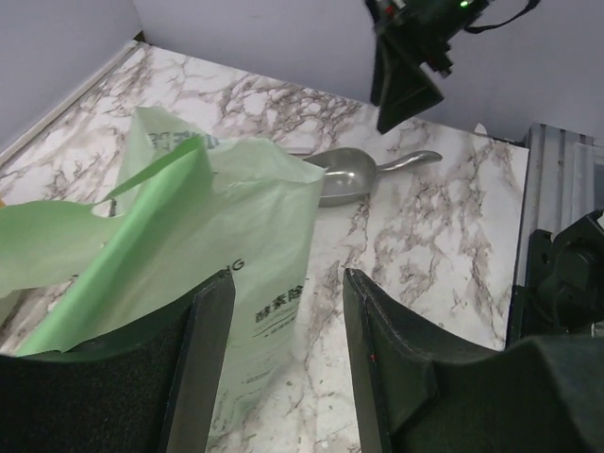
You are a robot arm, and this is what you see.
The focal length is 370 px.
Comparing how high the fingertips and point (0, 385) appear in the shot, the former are higher.
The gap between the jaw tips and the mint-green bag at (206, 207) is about 5.6 cm.
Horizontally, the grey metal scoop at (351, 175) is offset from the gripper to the right.
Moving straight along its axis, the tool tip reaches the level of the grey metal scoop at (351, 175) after 31.7 cm.
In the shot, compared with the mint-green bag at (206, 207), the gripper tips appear lower.
